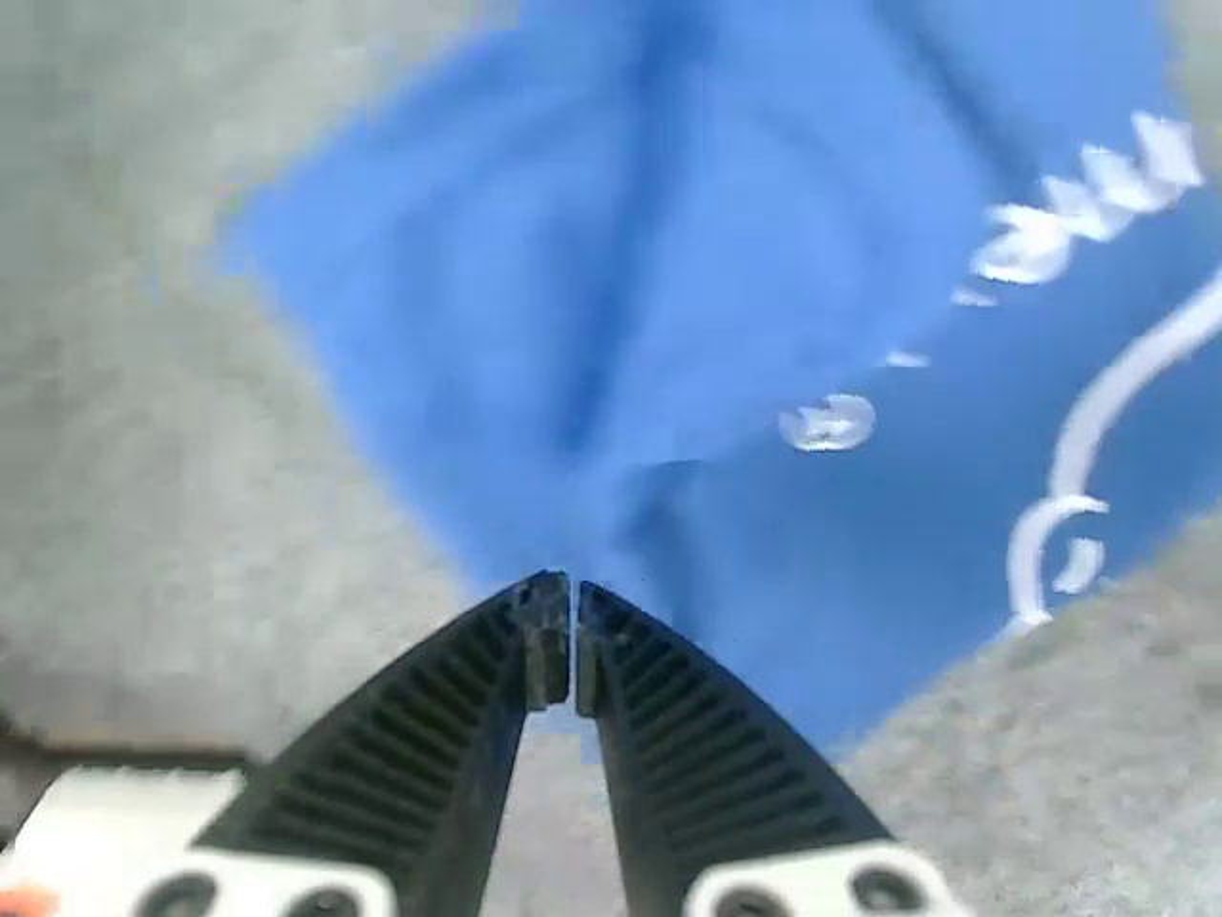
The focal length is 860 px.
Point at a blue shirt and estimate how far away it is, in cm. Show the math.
Location: (764, 344)
Opposite edges: (451, 548), (1169, 44)
Size in pixels = √((1169 − 451)² + (548 − 44)²) = 877 px
Real size ≈ 18.0 cm
Distance from the camera = focal length × real size / size in pixels = 860 × 18.0 / 877 = 17.7 cm
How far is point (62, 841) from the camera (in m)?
0.240
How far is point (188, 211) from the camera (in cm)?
17.6
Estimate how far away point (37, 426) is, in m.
0.200
